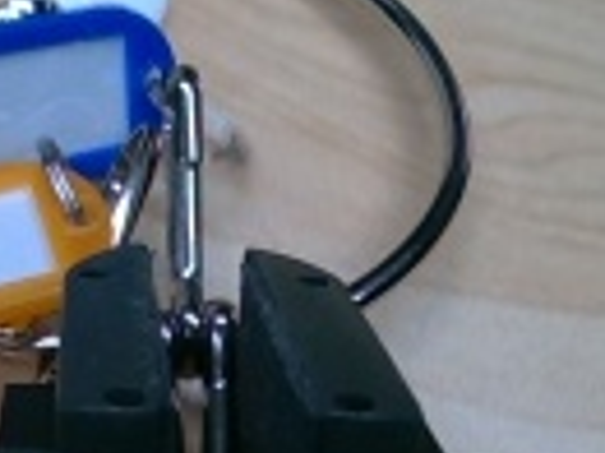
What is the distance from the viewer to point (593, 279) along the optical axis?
0.472 ft

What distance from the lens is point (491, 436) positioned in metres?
0.127

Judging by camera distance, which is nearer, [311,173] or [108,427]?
[108,427]

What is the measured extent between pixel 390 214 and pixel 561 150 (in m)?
0.030

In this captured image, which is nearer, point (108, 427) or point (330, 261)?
point (108, 427)

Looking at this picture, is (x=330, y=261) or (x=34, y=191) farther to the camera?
(x=330, y=261)

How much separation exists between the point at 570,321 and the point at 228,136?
0.052 meters

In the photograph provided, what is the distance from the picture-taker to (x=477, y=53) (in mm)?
163

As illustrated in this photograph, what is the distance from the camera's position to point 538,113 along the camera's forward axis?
159 mm

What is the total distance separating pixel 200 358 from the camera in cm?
9.9

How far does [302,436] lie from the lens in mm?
78

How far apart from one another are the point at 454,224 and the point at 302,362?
0.065 metres

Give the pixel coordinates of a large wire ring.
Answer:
(394, 48)

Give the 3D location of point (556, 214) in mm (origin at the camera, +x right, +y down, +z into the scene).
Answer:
(34, -1, 149)

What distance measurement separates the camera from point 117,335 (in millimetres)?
86

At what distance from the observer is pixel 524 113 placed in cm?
15.8

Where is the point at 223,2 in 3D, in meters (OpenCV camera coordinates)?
(-0.013, -0.034, 0.159)

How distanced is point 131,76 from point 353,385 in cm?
6.6
